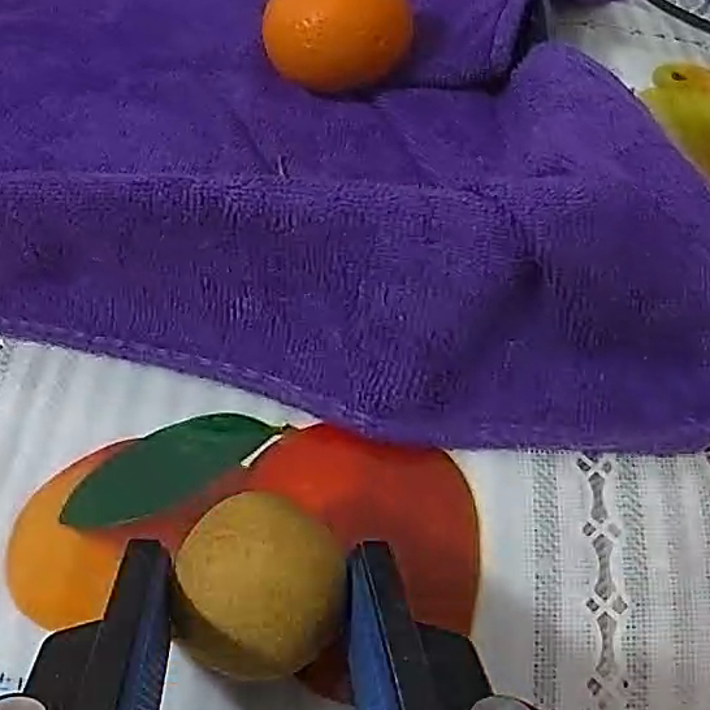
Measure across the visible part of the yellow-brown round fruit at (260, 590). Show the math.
Real span: about 2.8 cm
Edge pixels: (260, 492), (260, 682)
Span in pixels = 682 - 492 = 190 px
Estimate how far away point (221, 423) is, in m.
0.151
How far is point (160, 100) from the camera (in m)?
0.213
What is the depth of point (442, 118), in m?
0.188
